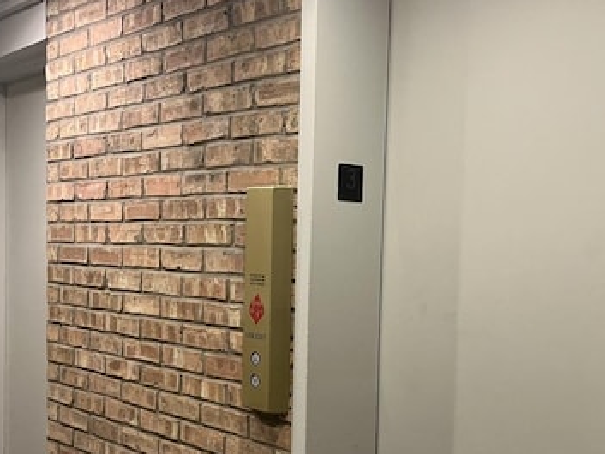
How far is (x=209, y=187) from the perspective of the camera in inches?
92.9

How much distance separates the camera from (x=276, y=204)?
2.08m

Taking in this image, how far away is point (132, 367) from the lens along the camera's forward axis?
2.65 meters

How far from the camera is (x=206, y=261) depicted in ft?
7.73

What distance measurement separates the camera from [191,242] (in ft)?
7.93

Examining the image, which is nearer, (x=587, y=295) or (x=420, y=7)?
(x=587, y=295)

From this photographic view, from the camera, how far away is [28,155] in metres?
3.73

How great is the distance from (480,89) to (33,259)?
2387mm

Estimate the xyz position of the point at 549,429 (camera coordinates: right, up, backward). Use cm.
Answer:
(53, -43, -179)

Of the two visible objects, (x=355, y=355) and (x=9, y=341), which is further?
(x=9, y=341)

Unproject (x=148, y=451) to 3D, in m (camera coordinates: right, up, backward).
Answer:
(-0.48, -0.70, -2.57)

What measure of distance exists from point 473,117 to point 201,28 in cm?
86

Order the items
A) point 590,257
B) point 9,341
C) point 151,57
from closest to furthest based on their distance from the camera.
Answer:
point 590,257 → point 151,57 → point 9,341

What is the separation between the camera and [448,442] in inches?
78.2

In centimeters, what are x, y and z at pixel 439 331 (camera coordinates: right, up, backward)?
(33, -25, -202)

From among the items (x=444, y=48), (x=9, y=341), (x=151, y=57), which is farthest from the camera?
(x=9, y=341)

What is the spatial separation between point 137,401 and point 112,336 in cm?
25

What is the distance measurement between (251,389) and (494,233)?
721 millimetres

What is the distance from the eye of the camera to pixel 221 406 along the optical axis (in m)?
2.28

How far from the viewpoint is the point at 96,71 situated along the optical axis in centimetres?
284

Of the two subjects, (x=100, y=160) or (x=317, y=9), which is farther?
(x=100, y=160)

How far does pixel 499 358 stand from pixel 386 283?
14.9 inches

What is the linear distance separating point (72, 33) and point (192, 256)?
3.45 feet
